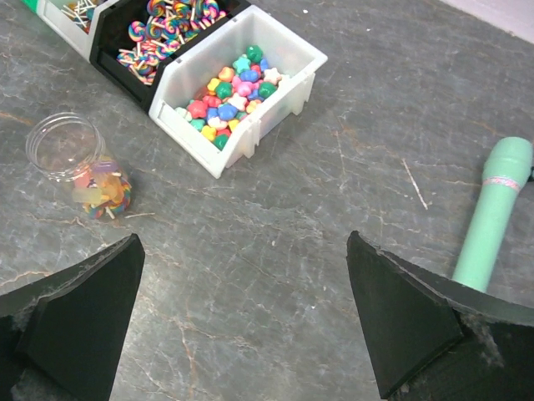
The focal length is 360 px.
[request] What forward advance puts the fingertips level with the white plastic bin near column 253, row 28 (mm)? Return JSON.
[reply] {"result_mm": 372}
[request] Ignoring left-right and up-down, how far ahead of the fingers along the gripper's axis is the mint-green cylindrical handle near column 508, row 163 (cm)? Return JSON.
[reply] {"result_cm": 20.6}
